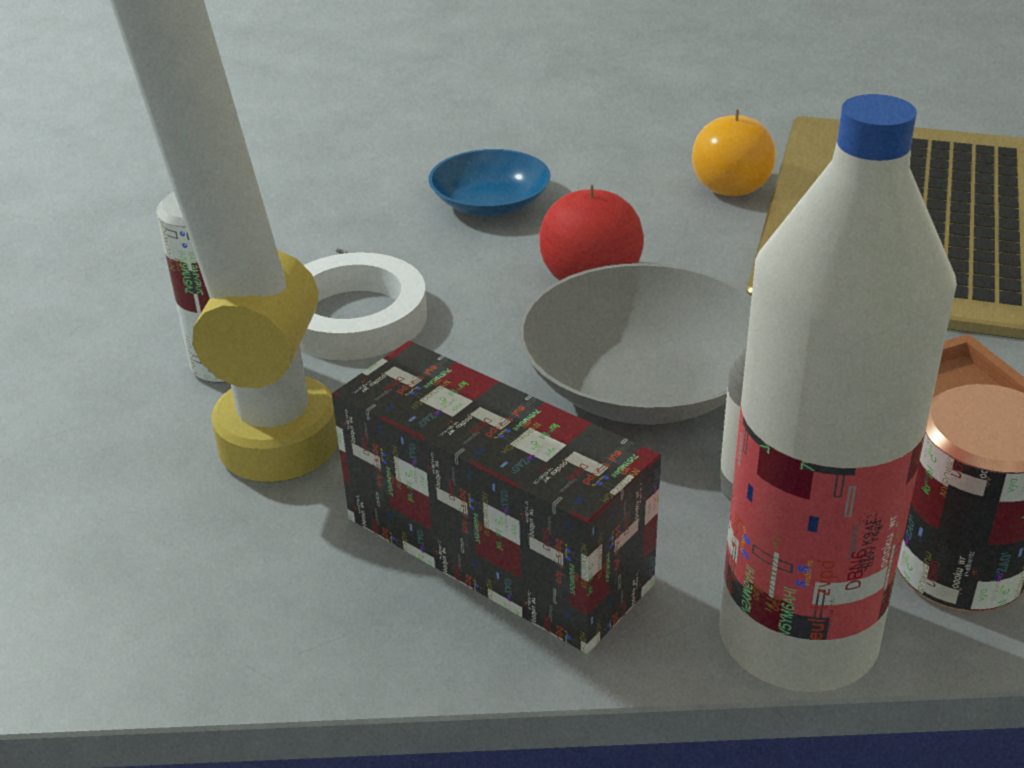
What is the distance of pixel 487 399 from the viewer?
72.9 cm

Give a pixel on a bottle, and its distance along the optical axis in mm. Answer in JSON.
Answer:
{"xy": [834, 409], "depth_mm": 569}

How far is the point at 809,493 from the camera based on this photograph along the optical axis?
1.972ft

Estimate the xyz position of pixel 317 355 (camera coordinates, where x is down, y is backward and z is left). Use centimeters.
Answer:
(-2.1, -93.7, 14.2)

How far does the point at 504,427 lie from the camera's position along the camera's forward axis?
0.708 meters

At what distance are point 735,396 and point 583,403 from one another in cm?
11.0

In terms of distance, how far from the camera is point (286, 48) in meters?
1.413

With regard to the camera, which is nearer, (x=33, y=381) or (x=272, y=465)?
(x=272, y=465)

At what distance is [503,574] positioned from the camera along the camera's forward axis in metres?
0.718

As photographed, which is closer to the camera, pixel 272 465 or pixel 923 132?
pixel 272 465

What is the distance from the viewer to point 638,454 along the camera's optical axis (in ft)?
2.252

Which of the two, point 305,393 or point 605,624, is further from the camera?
point 305,393

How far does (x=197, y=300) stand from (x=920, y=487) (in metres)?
0.480

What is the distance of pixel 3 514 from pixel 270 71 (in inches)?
27.30

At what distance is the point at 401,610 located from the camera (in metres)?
0.735

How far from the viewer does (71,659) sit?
2.336ft

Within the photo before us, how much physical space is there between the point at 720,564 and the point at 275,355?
0.957ft

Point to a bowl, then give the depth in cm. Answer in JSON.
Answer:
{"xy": [489, 181], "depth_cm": 114.0}

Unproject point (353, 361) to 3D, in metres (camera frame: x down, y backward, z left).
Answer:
(-0.016, -0.933, 0.115)
